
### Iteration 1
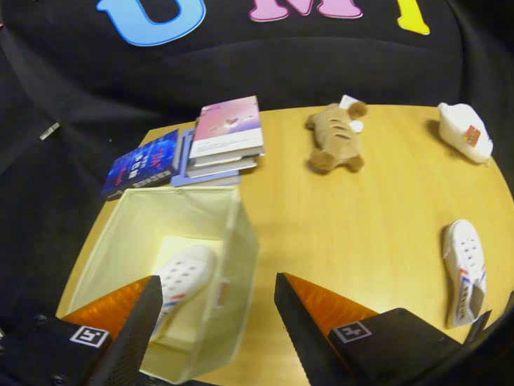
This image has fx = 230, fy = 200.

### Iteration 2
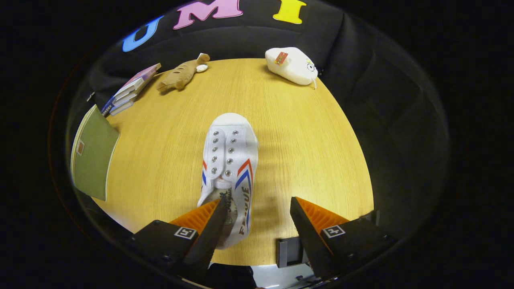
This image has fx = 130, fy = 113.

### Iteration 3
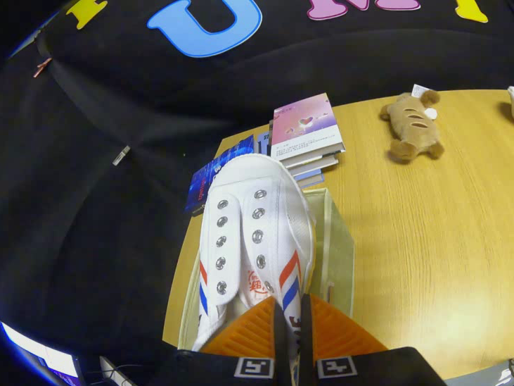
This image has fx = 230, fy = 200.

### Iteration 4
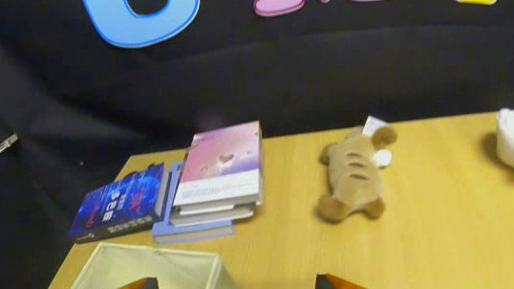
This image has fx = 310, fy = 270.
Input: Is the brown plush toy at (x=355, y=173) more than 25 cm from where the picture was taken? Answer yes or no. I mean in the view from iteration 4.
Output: Yes.
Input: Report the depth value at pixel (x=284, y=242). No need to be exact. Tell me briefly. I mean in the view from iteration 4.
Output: 53 cm, roughly.
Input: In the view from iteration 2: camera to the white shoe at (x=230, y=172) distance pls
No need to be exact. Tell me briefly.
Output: Around 17 cm.
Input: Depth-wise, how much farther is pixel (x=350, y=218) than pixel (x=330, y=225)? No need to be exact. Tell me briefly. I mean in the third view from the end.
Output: Close to 10 cm.
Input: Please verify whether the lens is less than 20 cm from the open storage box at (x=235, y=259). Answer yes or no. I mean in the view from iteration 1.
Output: No.
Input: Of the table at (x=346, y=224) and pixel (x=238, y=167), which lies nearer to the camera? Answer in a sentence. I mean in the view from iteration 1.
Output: That's the table at (x=346, y=224).
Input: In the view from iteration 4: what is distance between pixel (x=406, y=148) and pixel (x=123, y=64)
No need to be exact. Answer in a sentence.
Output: I get 75 cm.
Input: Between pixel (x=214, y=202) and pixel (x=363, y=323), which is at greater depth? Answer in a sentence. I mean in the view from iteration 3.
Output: It would be pixel (x=363, y=323).
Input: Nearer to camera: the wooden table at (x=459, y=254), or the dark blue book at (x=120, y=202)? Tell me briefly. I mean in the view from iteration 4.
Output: Going with the wooden table.
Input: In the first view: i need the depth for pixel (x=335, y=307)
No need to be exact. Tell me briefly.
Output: Depth: 10 cm.
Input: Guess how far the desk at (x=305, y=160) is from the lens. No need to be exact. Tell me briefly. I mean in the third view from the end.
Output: Depth: 23 cm.
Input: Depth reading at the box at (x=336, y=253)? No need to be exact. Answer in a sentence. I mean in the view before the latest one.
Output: Its depth is about 25 cm.
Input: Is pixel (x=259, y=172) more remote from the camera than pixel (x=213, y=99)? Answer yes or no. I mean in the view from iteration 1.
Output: No.
